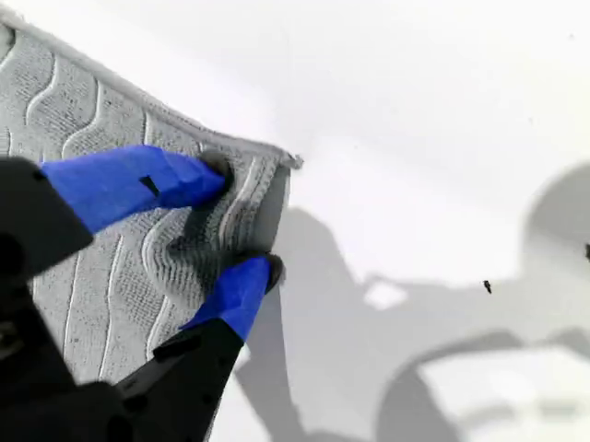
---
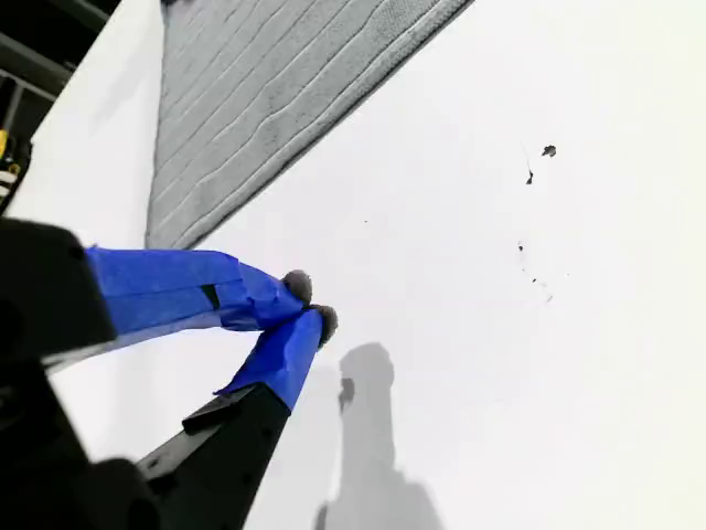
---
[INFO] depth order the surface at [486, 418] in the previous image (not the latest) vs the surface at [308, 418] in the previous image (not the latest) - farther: the surface at [308, 418] in the previous image (not the latest)
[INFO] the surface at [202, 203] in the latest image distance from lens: 272 mm
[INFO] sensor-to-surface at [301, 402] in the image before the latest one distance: 144 mm
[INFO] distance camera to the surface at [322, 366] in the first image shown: 139 mm
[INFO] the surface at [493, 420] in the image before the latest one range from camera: 116 mm
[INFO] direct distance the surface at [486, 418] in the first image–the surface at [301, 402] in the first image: 58 mm
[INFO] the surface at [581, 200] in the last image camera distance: 124 mm
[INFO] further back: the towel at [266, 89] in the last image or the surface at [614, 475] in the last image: the towel at [266, 89] in the last image
